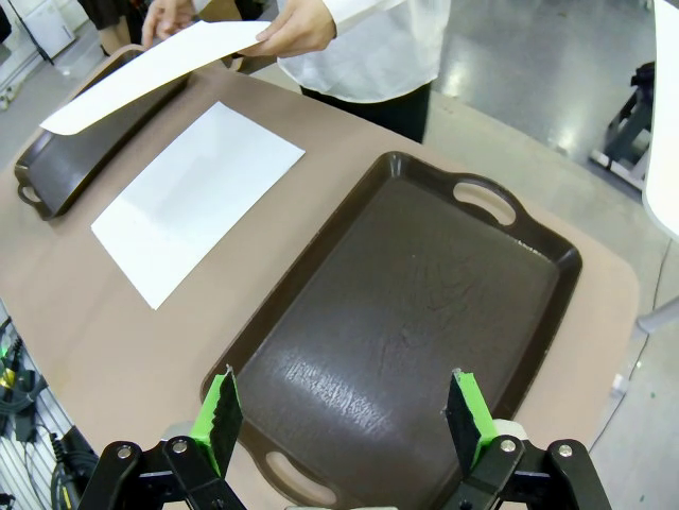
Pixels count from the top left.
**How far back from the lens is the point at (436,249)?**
Maybe 44.2 cm.

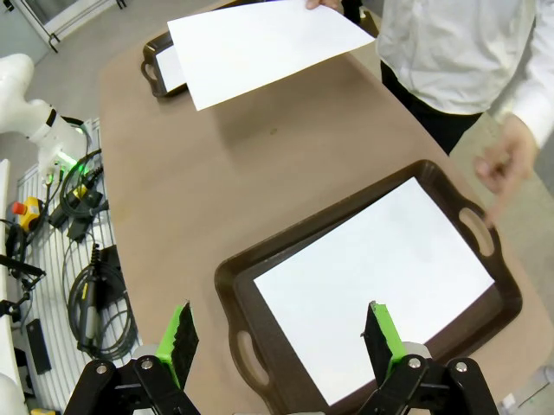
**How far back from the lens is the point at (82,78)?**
Maybe 234.8 cm.

